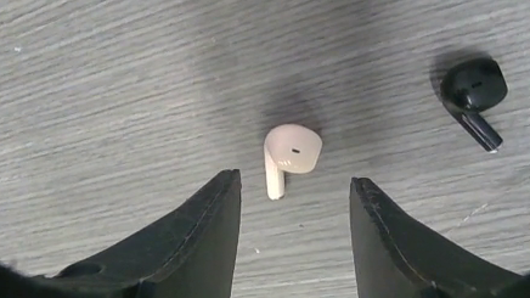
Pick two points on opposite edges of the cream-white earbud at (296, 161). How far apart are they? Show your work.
Actual size: about 1.7 cm
Endpoints: (265, 161), (316, 161)
Size in the image = 316 - 265 = 51 px
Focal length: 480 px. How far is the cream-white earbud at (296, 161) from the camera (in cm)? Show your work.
Distance = focal length * actual size / size in the image = 480 * 1.7 / 51 = 16.0 cm
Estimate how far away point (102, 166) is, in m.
0.177
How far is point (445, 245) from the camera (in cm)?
9.1
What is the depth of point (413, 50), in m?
0.139
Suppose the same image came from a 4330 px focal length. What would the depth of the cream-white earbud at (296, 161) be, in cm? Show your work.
Distance = focal length * actual size / size in the image = 4330 * 1.7 / 51 = 144.3 cm
